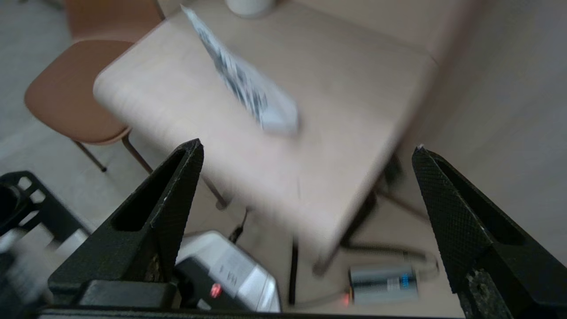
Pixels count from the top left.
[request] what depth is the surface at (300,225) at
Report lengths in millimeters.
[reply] 337 mm
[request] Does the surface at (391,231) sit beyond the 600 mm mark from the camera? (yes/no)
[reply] yes
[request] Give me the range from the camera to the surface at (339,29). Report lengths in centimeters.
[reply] 52.2 cm
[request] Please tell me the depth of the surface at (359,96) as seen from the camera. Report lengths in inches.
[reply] 17.2 in
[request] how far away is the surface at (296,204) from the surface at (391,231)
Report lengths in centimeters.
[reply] 86.4 cm
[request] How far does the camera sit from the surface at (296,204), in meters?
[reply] 0.352 m
